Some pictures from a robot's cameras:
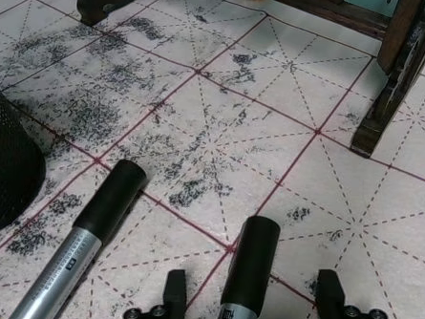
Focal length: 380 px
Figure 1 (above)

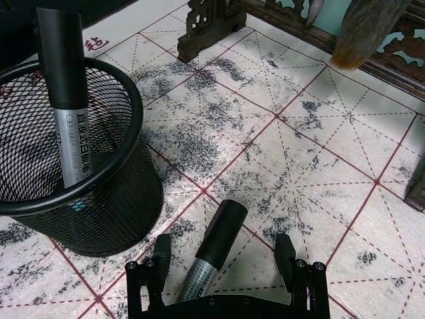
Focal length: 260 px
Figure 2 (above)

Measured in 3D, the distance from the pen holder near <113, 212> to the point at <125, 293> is 6.6cm.
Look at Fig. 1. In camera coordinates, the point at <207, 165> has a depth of 22.9cm.
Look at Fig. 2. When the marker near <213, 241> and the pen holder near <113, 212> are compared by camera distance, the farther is the marker.
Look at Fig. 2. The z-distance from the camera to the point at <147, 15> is 32.8cm.
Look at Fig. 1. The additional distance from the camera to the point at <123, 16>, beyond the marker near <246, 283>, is 17.0cm.
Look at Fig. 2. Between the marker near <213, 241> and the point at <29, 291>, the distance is 12.3cm.
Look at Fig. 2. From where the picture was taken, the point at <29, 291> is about 16.6cm away.
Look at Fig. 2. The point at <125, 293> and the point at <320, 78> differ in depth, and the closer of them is the point at <125, 293>.
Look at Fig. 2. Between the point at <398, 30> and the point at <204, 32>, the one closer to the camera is the point at <398, 30>.
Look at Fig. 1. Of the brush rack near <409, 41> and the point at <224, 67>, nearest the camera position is the brush rack near <409, 41>.
